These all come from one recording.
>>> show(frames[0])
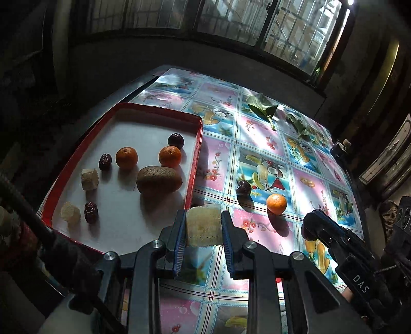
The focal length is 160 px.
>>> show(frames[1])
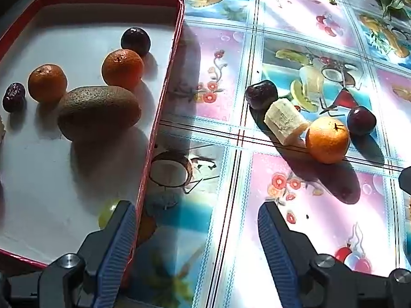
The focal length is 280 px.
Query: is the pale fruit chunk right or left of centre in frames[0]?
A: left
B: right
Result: A
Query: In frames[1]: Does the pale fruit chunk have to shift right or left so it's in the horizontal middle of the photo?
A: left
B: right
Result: A
